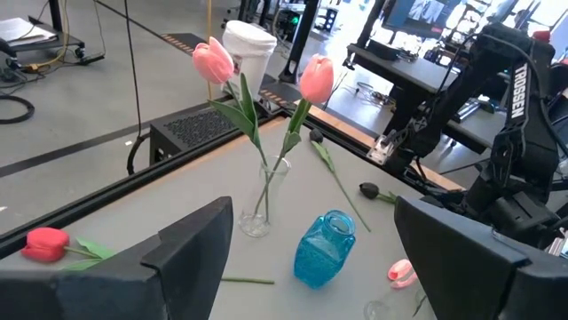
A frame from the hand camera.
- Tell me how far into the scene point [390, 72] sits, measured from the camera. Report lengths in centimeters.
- About 122.7 cm.
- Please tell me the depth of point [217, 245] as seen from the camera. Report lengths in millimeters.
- About 90 mm.
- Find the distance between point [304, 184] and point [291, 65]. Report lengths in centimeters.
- About 307.8 cm.
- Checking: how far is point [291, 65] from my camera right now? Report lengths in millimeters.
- About 3468 mm.
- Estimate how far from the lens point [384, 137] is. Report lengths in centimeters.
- About 89.8 cm.
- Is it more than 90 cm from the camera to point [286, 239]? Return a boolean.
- False
